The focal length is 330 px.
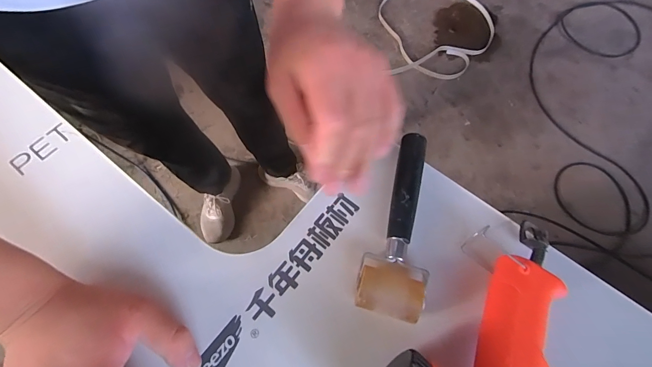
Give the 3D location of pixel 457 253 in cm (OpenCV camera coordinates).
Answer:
(12.3, 6.5, 30.8)

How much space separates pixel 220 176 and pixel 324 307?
78.0 centimetres

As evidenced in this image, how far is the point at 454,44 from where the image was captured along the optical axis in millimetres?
1443

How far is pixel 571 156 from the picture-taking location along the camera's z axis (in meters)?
1.303

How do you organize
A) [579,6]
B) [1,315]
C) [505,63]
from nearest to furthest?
[1,315], [505,63], [579,6]

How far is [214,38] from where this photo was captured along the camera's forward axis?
579 mm

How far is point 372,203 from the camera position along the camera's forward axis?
32.4cm

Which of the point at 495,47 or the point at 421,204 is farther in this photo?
the point at 495,47

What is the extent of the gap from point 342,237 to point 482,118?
4.052ft

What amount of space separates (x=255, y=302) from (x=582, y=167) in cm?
147.4

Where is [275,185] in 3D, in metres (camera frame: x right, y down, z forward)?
(-0.174, 0.006, 1.147)

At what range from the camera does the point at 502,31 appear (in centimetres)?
149.1

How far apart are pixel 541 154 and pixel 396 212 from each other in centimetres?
130.3

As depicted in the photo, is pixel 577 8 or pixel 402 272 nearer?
pixel 402 272

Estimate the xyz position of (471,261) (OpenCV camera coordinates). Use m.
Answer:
(0.135, 0.072, 0.306)

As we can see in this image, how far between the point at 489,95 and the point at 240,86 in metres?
1.126

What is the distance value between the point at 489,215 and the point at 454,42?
1358 millimetres

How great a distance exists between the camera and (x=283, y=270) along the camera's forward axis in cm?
30.1

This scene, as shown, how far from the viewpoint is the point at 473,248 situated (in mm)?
312

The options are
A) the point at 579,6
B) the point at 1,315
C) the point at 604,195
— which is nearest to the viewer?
the point at 1,315

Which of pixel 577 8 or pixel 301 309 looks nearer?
pixel 301 309

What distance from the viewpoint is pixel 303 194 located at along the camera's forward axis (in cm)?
115.3

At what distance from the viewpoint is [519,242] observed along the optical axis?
1.018 ft
